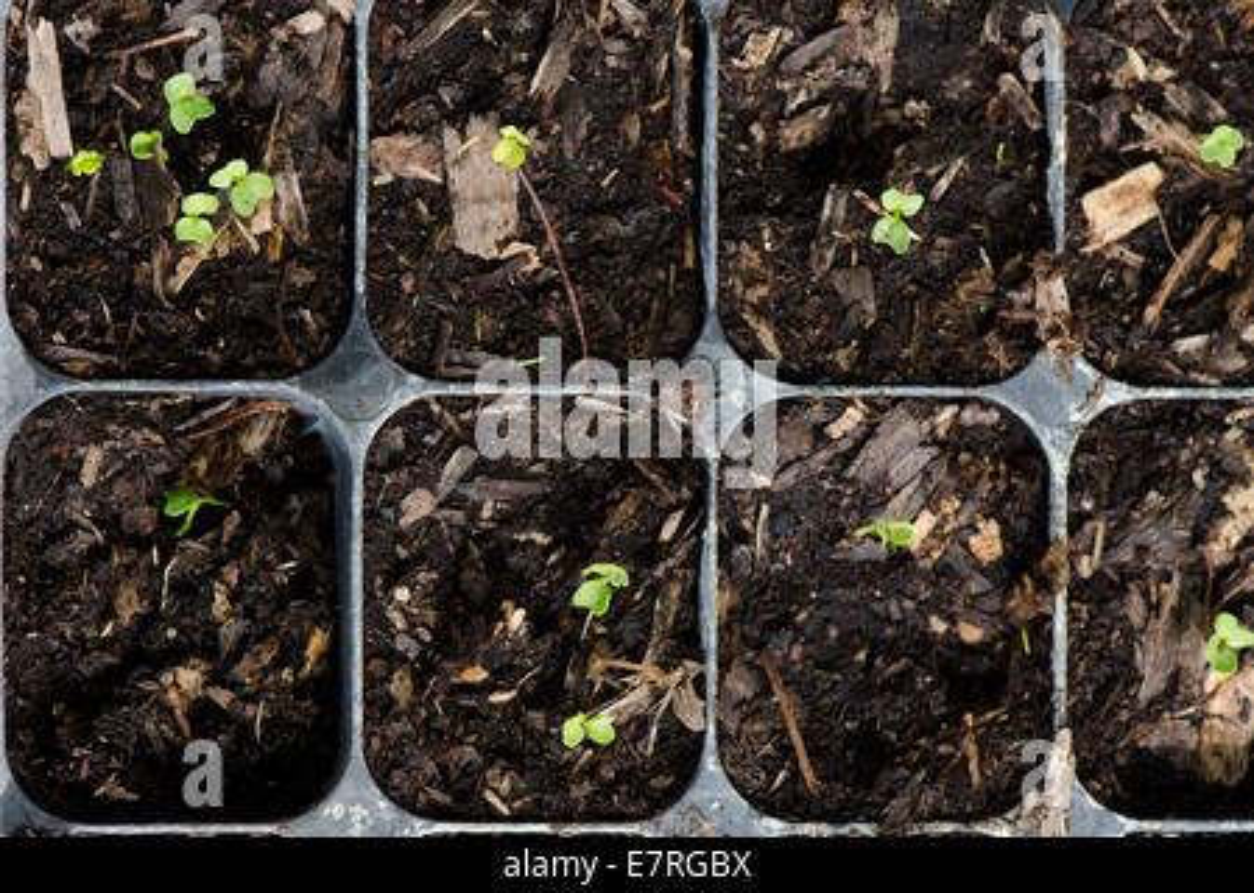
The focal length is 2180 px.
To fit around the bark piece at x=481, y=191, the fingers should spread 0.9 centimeters.
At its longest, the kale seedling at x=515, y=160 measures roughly 3.2 centimeters.
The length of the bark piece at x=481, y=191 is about 1.9 centimeters.
